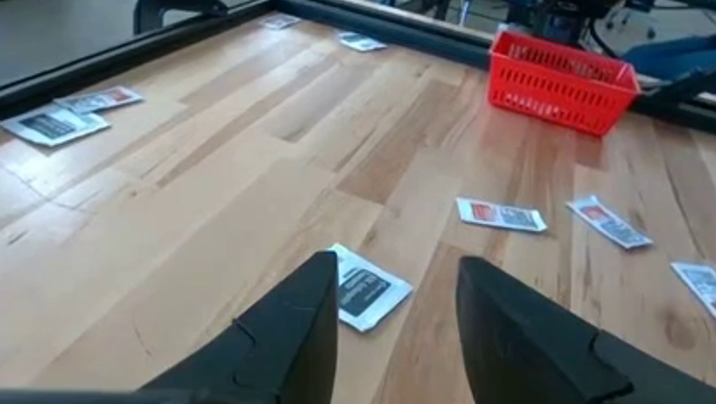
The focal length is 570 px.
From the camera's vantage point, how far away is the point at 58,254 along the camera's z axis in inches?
12.25

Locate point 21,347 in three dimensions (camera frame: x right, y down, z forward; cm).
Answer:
(-15.4, 6.6, 25.8)

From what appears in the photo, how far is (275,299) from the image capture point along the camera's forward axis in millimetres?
83

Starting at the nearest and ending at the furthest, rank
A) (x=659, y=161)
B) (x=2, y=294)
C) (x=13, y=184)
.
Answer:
1. (x=2, y=294)
2. (x=13, y=184)
3. (x=659, y=161)

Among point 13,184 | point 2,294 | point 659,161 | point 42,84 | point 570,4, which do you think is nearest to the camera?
point 2,294

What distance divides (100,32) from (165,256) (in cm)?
272.4

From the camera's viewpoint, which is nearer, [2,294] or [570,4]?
[2,294]

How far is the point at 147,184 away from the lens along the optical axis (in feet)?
1.24

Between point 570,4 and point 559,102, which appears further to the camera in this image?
point 570,4

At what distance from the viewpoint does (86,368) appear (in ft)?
0.83

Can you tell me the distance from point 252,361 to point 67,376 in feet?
0.74

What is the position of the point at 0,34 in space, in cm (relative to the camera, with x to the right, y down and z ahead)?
(-157.4, -73.9, 244.9)

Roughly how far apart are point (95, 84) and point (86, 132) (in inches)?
3.43

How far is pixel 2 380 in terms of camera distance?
242mm

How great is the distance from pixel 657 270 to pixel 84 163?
40.6 cm

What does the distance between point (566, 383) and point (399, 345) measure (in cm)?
23.5

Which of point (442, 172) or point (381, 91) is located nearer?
point (442, 172)

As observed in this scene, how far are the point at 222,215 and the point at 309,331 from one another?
0.989 ft

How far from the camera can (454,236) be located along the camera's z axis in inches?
15.24

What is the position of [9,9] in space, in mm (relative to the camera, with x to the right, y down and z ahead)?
(-1702, -939, 2712)

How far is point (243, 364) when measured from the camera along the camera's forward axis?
0.06 metres

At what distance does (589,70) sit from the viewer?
639 millimetres

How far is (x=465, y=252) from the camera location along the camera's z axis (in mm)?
374
